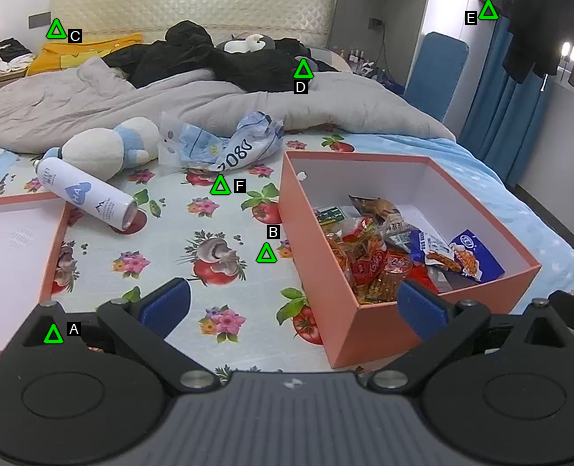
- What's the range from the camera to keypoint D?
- 1030 millimeters
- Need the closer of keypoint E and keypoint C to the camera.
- Keypoint C
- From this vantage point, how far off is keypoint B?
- 506 millimeters
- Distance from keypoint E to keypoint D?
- 1773 millimeters
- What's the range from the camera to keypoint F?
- 633 millimeters
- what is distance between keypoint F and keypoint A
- 574 millimeters
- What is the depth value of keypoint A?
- 77 millimeters
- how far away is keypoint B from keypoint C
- 1959 millimeters
